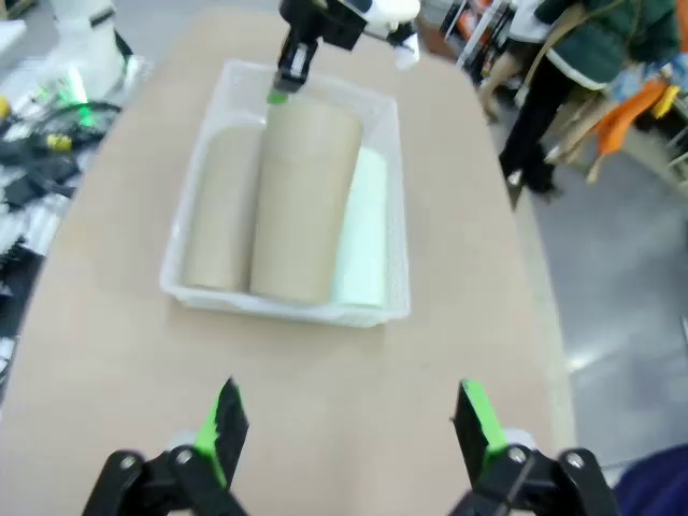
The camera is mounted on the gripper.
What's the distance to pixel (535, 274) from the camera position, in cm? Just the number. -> 172.6
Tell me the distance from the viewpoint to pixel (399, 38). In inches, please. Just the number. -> 13.2
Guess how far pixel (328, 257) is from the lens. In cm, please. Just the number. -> 30.0
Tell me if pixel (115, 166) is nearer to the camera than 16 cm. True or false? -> False
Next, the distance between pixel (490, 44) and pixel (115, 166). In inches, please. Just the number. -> 104.4
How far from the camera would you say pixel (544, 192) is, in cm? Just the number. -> 208.0
